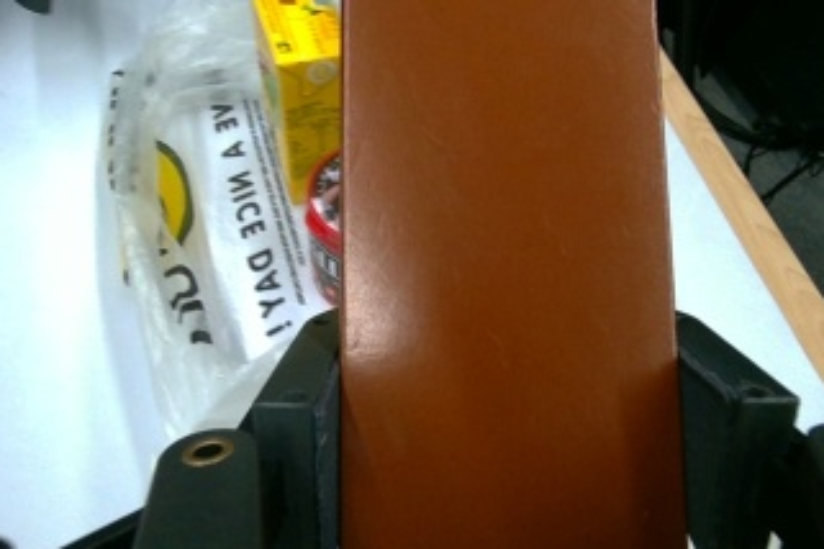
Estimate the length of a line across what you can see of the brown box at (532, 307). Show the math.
Real size ≈ 4.8 cm
Edges: (342, 307), (671, 307)
Apparent size = 671 − 342 = 329 px
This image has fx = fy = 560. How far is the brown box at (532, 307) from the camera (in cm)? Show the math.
Distance = focal length × real size / apparent size = 560 × 4.8 / 329 = 8.2 cm
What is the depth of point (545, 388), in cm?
8.0
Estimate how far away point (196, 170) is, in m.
0.350
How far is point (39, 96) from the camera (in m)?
0.355
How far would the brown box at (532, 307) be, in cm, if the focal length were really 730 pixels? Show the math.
Distance = focal length × real size / apparent size = 730 × 4.8 / 329 = 10.7 cm
